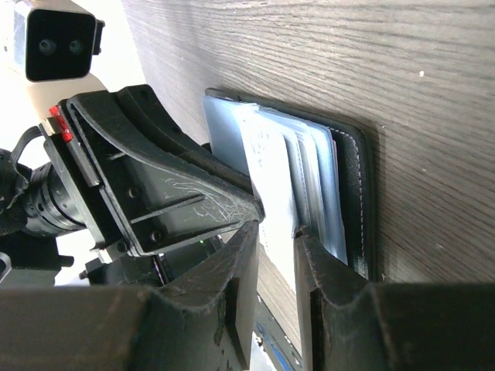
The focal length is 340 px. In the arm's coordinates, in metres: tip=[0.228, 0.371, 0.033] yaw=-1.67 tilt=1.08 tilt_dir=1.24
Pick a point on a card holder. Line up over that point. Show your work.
Card holder: at (353, 150)
Where the gripper would land: (316, 214)
Offset right in the picture ≈ 0.023 m
Offset up in the picture ≈ 0.050 m
Picture right, in the arm's axes = (cos(yaw), sin(yaw)) = (cos(-1.67), sin(-1.67)) = (-0.099, -0.995)
Picture up, in the arm's axes = (-sin(yaw), cos(yaw)) = (0.995, -0.099)
Move = offset right × picture right + offset up × picture up = 0.023 × (-0.099, -0.995) + 0.050 × (0.995, -0.099) = (0.047, -0.028) m
Goal = tip + move = (0.228, 0.371) + (0.047, -0.028) = (0.275, 0.343) m
Distance to move = √(0.047² + (-0.028)²) = 0.055 m
Lined up before moving (within 0.02 m)? 0.055 ≥ 0.02, so no
